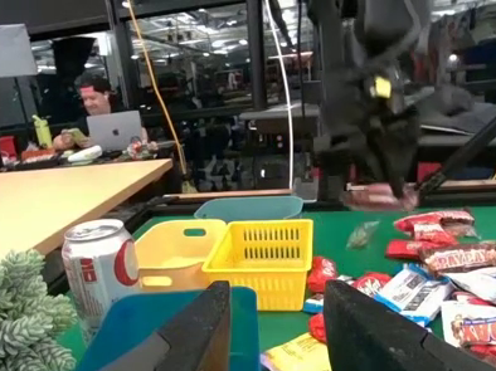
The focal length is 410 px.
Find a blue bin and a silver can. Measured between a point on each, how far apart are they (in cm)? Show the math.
Blue bin: at (249, 208), depth ≈ 67.1 cm
Silver can: at (101, 264), depth ≈ 35.9 cm
Offset in the image plane ≈ 16.3 cm
Depth offset = 67.1 - 35.9 = 31.2 cm
Straight-line distance = √(offset in the image plane² + depth offset²) = √(16.3² + 31.2²) = 35.2 cm
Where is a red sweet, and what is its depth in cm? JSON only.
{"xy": [325, 269], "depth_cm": 47.4}
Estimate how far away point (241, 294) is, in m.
0.36
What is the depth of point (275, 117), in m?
1.16
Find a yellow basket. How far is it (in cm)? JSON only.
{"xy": [261, 258], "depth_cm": 56.0}
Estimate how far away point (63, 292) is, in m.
0.55
